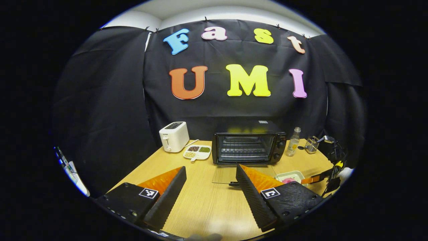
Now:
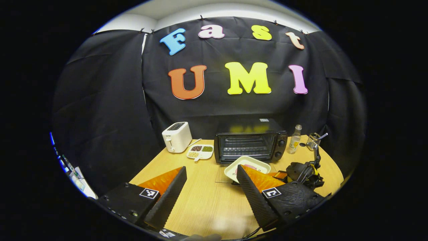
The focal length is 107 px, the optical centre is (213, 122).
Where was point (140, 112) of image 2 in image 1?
[138, 110]
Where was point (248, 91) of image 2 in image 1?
[247, 93]
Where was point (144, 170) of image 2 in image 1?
[139, 169]
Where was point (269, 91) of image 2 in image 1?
[269, 94]
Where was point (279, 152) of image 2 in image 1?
[277, 153]
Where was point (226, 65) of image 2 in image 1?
[227, 66]
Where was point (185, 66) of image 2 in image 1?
[187, 66]
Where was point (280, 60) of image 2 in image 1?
[280, 64]
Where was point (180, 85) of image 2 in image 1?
[180, 84]
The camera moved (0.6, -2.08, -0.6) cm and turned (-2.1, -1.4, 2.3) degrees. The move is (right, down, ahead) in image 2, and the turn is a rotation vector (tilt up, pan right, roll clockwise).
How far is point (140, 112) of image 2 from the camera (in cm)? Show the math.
In image 1: (138, 110)
Lens distortion: too large to triangulate
Estimated depth ≈ 68.6 cm
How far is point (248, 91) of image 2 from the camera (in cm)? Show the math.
In image 1: (247, 93)
Lens distortion: too large to triangulate
Estimated depth ≈ 70.8 cm
